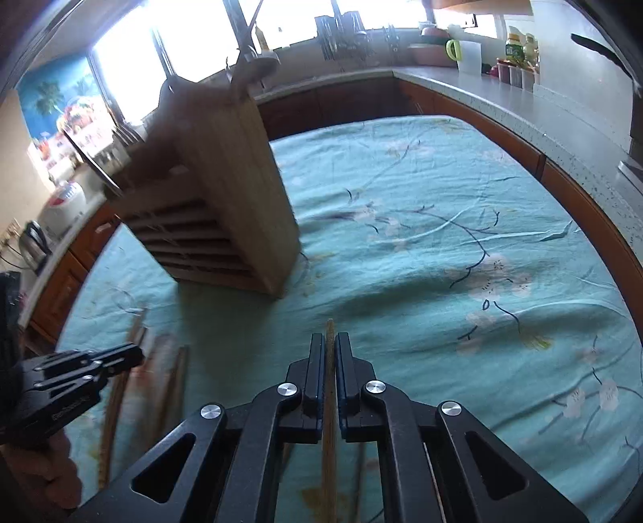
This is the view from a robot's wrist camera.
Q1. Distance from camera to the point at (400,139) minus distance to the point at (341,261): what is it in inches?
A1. roughly 5.0 inches

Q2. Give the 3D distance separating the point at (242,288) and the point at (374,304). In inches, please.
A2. roughly 4.0 inches

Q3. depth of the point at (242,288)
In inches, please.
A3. roughly 7.4 inches

